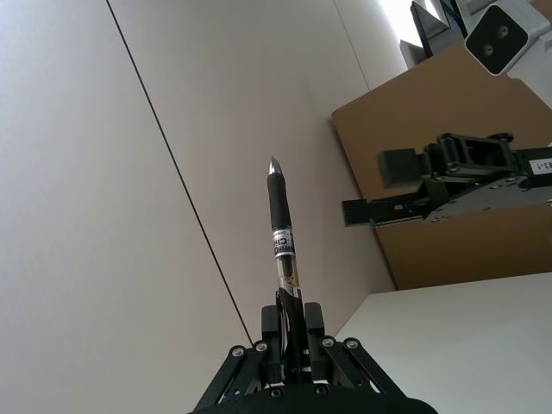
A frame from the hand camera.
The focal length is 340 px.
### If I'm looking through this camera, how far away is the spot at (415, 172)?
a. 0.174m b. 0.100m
a. 0.174m

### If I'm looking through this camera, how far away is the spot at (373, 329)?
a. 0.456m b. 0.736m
b. 0.736m

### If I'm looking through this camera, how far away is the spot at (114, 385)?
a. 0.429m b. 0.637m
a. 0.429m

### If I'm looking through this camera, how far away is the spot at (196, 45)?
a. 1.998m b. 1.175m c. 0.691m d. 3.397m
c. 0.691m

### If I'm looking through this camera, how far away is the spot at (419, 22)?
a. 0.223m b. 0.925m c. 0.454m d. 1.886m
d. 1.886m

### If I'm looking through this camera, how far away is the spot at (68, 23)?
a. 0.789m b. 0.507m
b. 0.507m

